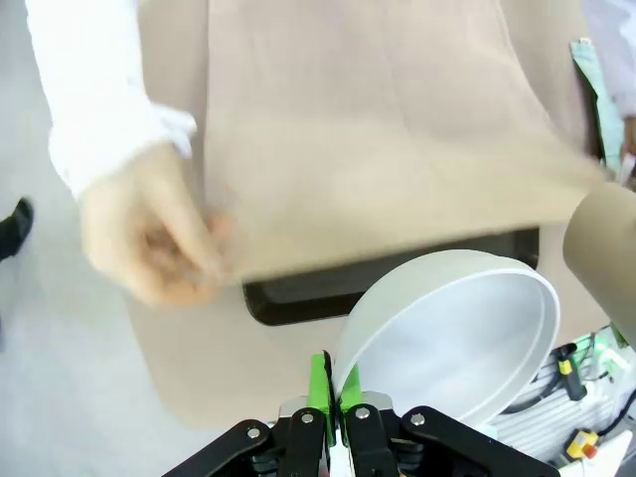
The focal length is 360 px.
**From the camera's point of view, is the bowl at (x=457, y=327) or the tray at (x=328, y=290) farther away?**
The tray.

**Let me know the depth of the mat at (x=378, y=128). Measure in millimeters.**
412mm.

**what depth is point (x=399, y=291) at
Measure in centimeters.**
12.8cm.

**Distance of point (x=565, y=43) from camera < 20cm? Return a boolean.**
False

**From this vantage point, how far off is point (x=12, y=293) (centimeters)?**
92.2cm.

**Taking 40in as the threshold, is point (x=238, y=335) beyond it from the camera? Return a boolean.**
False

